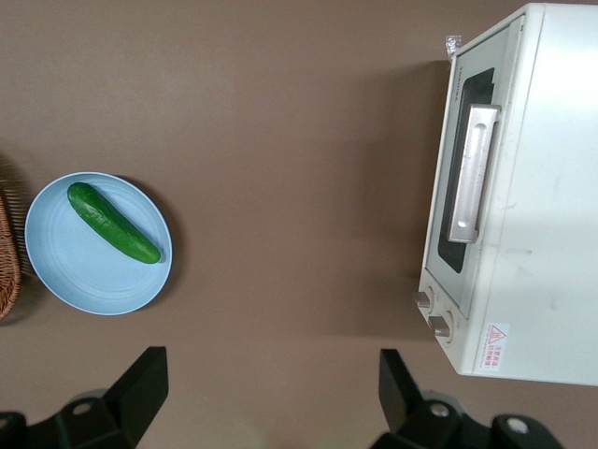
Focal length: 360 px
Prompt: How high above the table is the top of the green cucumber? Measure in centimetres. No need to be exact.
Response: 4

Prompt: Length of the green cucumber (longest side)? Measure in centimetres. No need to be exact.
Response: 16

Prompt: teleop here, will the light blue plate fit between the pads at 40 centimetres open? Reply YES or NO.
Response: YES

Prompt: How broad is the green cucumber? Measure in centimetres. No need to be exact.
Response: 4

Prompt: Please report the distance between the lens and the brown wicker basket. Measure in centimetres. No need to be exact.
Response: 56

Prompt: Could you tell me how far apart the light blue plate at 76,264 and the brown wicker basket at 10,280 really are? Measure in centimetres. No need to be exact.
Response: 10

